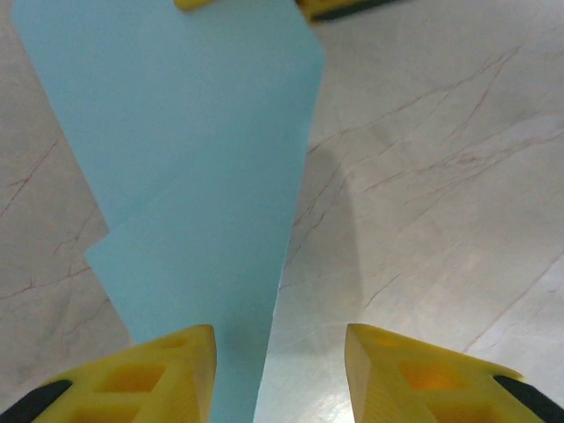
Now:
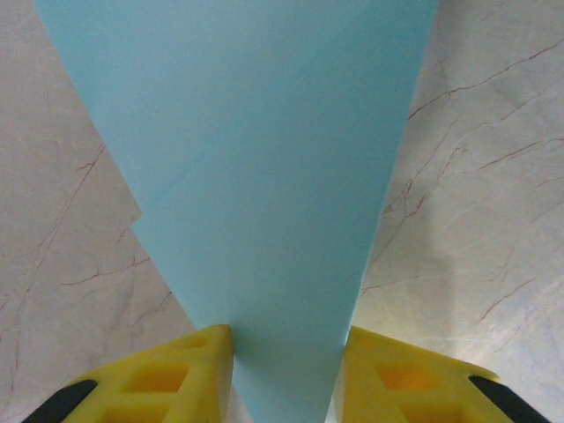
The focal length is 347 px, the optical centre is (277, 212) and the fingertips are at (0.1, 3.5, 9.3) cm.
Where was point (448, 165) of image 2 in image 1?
[341, 187]
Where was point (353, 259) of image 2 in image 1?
[276, 264]
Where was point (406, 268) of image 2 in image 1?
[311, 269]
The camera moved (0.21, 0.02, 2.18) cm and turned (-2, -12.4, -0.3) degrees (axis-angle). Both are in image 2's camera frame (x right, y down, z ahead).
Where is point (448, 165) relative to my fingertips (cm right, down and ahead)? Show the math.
Match in image 1: (341, 187)
Lens distortion: small
Without the rotation = (341, 187) rotated by (2, 12.4, 0.3) degrees = (424, 173)
Disparity in x = 424 - 448 = -24 px
Pixels from centre = 424 - 277 = 147 px
Depth = (focal length · move right - pixels from centre · move ahead) / disparity = (347 · 0.21 - 147 · 2.18) / (-24) = (72.87 - 320.46) / (-24) = -247.59 / (-24) = 10.3 cm
Right of the camera = (x - centre x) · depth / focal length = (448 - 277) · 10.3 / 347 = 5.1 cm
Down from the camera = (y - centre y) · depth / focal length = (165 - 212) · 10.3 / 347 = -1.4 cm
From the fingertips = (right, down, depth) - fingertips = (5.1, -1.4, 10.3) - (0.1, 3.5, 9.3) = (5.0, -4.9, 1.0) cm
Would closing now pinch that exact spot? no
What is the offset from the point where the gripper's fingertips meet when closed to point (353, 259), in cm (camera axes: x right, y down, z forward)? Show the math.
Match in image 1: (276, 264)
Lens distortion: small
Without the rotation = (276, 264) rotated by (2, 12.4, 0.3) degrees = (352, 253)
Disparity in y = 253 - 259 = -6 px, too small to triangulate
Depth by eye ≈ 9.9 cm
Right of the camera = (x - centre x) · depth / focal length = (353 - 277) · 9.9 / 347 = 2.2 cm
Down from the camera = (y - centre y) · depth / focal length = (259 - 212) · 9.9 / 347 = 1.3 cm
From the fingertips = (right, down, depth) - fingertips = (2.2, 1.3, 9.9) - (0.1, 3.5, 9.3) = (2.1, -2.2, 0.6) cm
Would closing now pinch that exact spot? maybe
